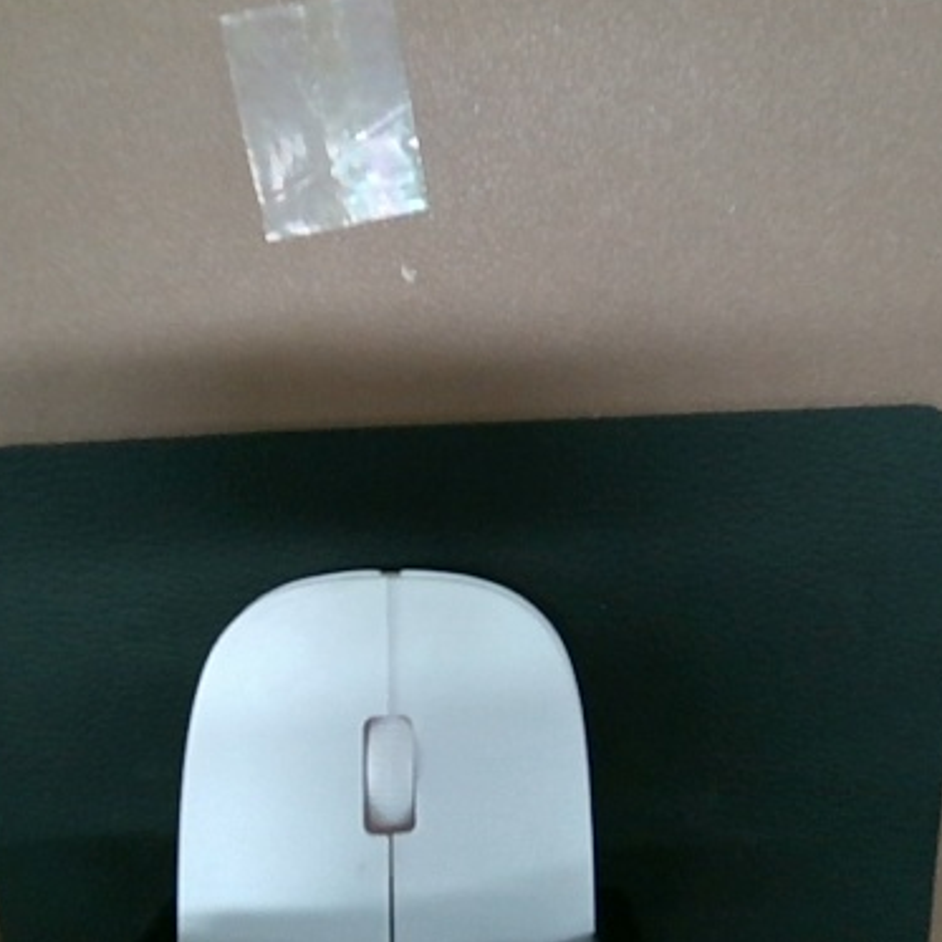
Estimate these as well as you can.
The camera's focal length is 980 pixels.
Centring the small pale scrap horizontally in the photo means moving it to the right.
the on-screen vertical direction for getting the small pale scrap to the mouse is down
